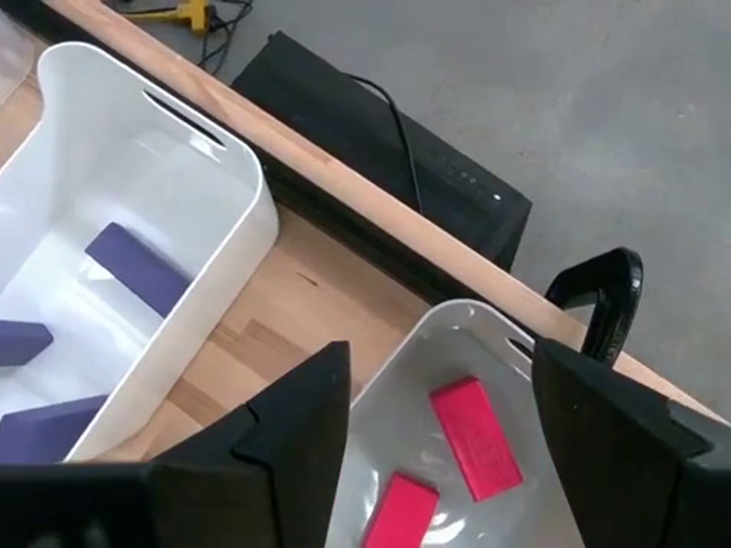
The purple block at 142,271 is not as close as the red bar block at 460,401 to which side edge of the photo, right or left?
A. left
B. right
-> B. right
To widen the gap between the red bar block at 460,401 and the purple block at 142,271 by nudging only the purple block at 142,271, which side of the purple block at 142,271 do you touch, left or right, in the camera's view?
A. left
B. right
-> B. right
